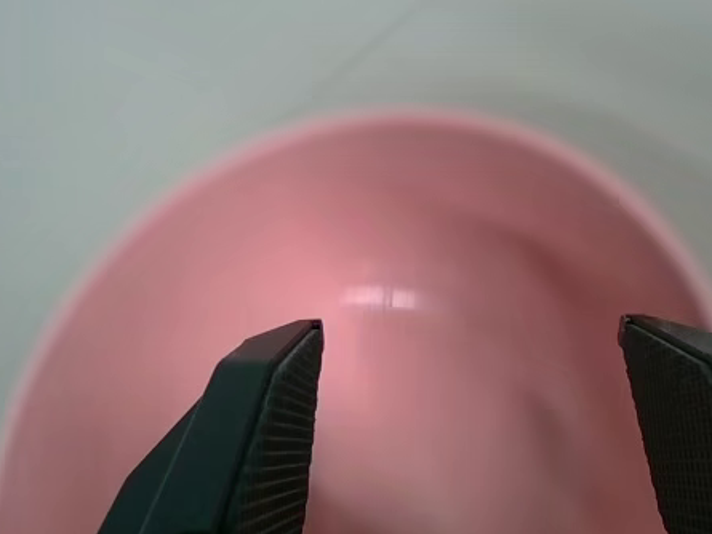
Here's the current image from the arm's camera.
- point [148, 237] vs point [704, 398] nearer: Point [704, 398]
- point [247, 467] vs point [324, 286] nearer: Point [247, 467]
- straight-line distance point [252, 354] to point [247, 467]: 2.1 centimeters
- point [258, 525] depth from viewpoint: 6.5 centimeters
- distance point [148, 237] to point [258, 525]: 10.0 centimeters
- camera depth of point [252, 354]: 8.2 centimeters
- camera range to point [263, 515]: 6.6 centimeters
